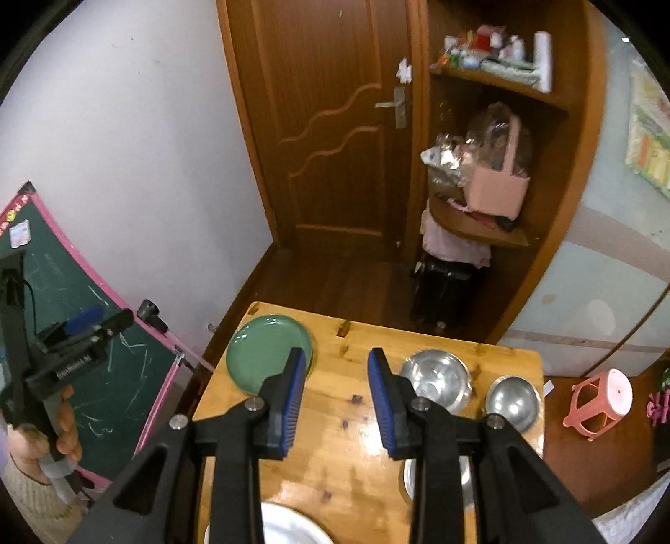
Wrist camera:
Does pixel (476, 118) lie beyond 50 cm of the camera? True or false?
True.
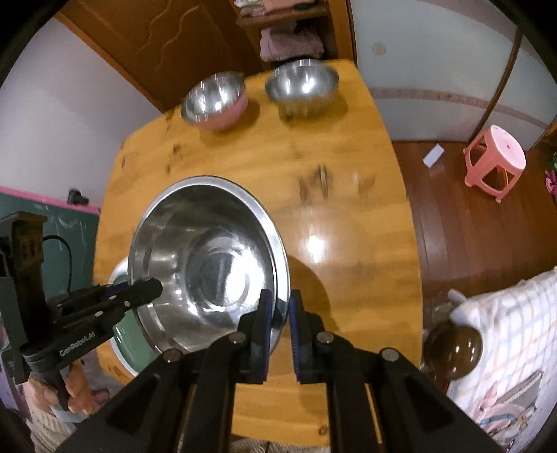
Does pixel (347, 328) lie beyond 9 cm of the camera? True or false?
True.
